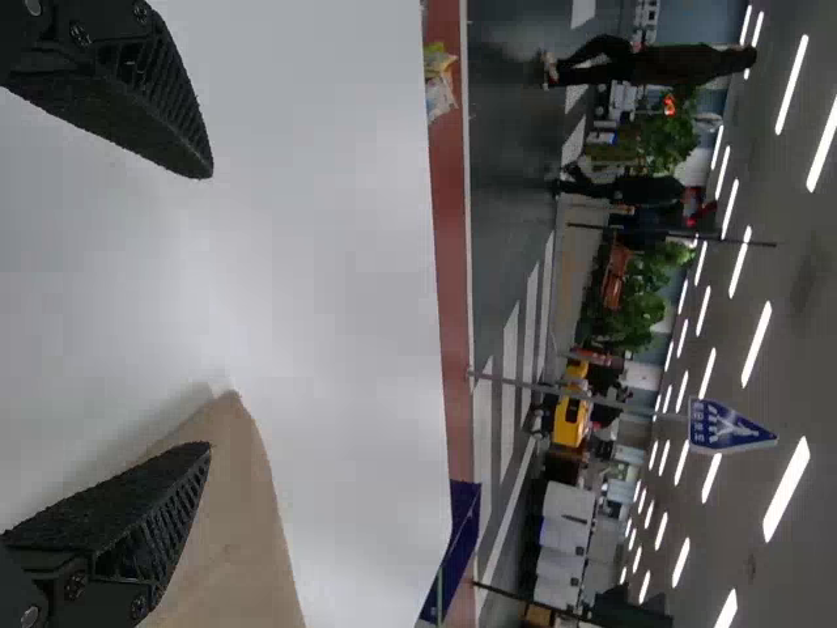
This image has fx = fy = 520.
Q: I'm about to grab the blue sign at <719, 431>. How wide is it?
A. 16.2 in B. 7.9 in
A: A
